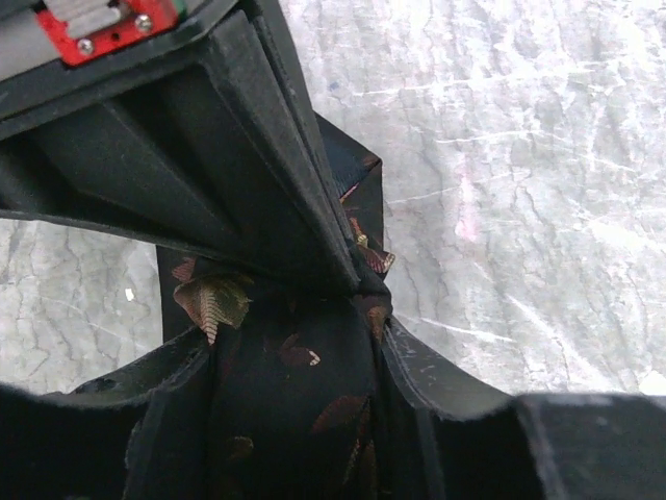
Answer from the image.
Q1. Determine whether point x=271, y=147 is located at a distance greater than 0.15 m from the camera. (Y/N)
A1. N

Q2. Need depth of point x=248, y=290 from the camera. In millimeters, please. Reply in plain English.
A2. The depth of point x=248, y=290 is 124 mm.

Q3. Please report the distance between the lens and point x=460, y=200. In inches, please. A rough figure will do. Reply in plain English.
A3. Measured from the camera, point x=460, y=200 is 6 in away.

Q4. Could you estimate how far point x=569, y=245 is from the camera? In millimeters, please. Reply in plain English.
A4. Point x=569, y=245 lies at roughly 159 mm from the camera.

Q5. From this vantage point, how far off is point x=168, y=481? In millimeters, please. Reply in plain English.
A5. In camera coordinates, point x=168, y=481 has a depth of 61 mm.

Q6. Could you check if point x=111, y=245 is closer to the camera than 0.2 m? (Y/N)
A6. Y

